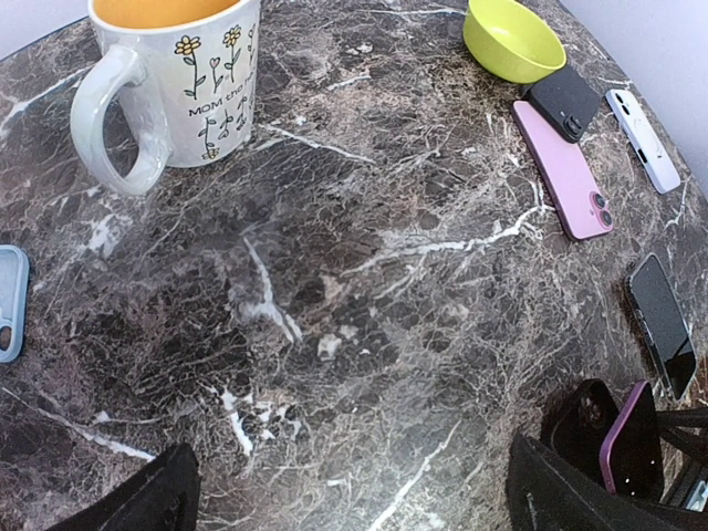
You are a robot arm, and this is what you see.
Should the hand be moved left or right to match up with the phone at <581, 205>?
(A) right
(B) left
(A)
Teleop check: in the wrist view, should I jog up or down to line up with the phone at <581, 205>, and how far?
Up 1.8 cm.
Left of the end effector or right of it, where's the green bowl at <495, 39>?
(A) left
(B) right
(B)
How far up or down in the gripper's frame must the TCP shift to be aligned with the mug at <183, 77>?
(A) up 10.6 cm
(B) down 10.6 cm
(A)
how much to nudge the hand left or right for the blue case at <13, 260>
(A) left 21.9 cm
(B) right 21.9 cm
(A)
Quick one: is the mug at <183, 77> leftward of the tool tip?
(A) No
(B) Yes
(B)
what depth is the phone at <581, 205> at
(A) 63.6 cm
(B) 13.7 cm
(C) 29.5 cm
(C)
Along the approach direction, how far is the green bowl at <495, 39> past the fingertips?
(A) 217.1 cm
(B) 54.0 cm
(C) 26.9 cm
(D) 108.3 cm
(C)
